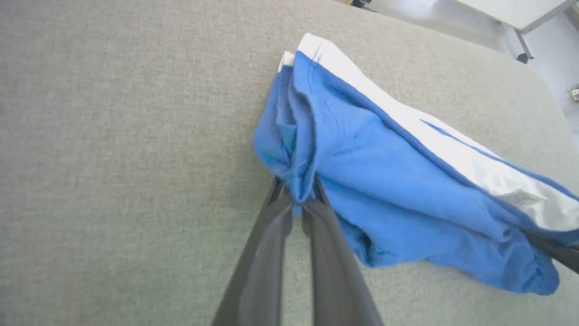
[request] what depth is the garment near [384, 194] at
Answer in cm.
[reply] 14 centimetres.
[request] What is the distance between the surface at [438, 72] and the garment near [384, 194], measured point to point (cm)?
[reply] 22 centimetres.
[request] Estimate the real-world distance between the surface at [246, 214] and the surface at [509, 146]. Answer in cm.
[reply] 35 centimetres.
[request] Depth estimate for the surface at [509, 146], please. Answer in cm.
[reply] 28 centimetres.
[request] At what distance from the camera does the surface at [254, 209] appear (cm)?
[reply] 15 centimetres.
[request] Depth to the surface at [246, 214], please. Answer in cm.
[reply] 14 centimetres.
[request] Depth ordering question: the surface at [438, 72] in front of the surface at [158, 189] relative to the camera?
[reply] No.
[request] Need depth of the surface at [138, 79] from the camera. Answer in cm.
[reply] 15 centimetres.
